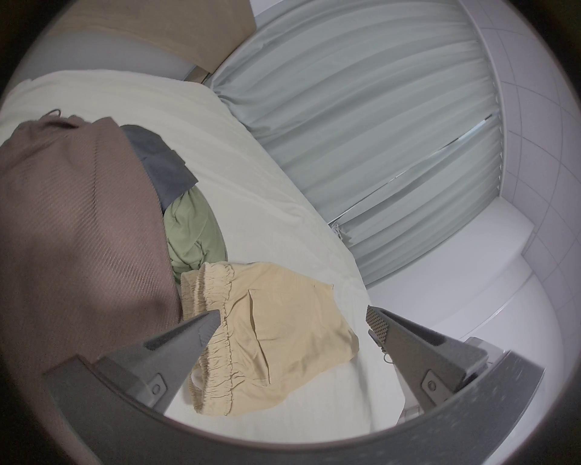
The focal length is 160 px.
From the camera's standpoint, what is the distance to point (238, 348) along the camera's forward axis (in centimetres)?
13.8

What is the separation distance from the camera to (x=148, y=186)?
0.433 feet

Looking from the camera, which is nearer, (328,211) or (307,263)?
(307,263)

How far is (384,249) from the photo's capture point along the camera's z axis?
1.649 meters

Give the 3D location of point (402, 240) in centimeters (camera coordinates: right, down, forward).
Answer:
(127.6, 8.5, 156.2)

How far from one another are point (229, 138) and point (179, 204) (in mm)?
497

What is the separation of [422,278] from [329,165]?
1888 mm

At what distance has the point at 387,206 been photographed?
1.281m

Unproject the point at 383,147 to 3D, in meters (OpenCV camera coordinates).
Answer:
(0.694, -0.633, 0.979)

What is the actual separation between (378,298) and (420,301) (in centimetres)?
57.3

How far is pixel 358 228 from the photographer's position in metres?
1.447

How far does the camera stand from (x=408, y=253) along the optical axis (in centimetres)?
169.2

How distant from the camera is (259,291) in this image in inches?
8.78

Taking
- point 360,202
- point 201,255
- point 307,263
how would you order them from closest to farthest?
point 201,255
point 307,263
point 360,202

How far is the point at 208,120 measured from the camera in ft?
1.472

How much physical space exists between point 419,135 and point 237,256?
1513mm

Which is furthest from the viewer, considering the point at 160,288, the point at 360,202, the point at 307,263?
the point at 360,202

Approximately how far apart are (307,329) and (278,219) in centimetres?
33.7

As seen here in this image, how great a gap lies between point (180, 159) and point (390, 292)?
2.414 meters

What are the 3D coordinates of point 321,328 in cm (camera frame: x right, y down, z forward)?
(7.3, 22.5, 33.1)

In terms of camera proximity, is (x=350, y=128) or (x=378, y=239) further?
(x=378, y=239)

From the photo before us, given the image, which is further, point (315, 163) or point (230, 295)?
point (315, 163)

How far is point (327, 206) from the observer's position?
1317 mm
